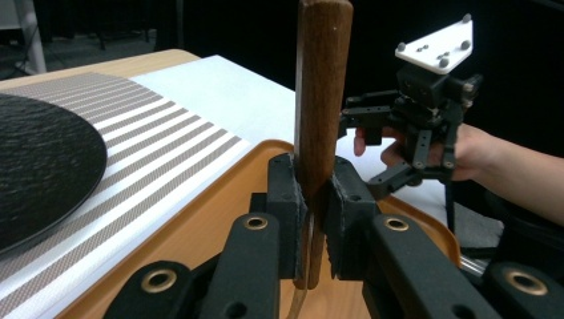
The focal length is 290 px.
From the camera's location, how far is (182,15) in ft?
4.392

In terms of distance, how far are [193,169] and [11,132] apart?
170mm

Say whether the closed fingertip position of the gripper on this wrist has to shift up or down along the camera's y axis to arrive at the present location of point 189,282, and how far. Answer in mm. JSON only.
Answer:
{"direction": "down", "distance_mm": 17}

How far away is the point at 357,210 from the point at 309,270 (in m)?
0.048

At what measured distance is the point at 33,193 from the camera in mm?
232

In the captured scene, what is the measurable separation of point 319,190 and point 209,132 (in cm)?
32.0

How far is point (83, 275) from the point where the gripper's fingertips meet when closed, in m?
0.192

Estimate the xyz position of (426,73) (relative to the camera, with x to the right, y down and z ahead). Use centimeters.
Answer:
(12.9, -7.7, 25.8)

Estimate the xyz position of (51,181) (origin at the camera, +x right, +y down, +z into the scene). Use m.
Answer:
(-0.197, 0.019, 0.244)

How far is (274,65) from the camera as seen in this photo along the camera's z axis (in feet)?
4.002

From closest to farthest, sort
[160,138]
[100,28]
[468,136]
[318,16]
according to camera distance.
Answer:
[318,16], [468,136], [160,138], [100,28]

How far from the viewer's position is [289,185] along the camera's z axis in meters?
0.088

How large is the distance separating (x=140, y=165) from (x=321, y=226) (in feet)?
0.864

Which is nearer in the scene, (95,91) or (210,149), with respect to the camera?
(210,149)

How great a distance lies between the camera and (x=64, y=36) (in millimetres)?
2064

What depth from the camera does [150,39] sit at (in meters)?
2.576

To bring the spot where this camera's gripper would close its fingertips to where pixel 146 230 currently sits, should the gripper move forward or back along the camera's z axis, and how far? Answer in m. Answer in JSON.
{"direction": "forward", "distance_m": 0.133}

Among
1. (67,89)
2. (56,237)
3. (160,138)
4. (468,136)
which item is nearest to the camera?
(56,237)

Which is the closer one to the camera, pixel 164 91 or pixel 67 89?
pixel 67 89

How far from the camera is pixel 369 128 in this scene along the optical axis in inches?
12.22

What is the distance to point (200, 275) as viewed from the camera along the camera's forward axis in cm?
6.6

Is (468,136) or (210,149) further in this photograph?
(210,149)

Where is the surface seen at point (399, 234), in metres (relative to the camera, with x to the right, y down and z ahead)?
(0.027, 0.017, 0.067)

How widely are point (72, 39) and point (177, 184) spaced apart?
249.3 cm

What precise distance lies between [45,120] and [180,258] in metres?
0.205

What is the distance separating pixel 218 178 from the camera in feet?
0.991

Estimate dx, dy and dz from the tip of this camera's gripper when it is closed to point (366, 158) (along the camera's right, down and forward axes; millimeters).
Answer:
(121, -9, 334)
